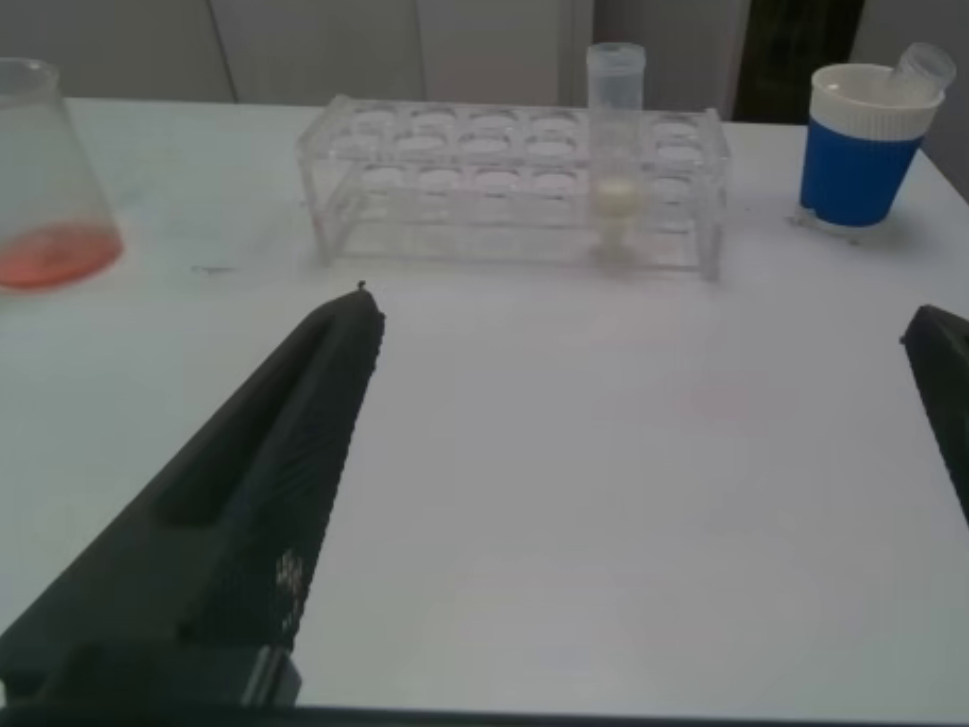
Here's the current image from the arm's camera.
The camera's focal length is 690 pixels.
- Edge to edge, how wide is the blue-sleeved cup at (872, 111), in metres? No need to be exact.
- 0.06 metres
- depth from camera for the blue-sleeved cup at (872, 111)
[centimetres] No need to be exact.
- 40 centimetres
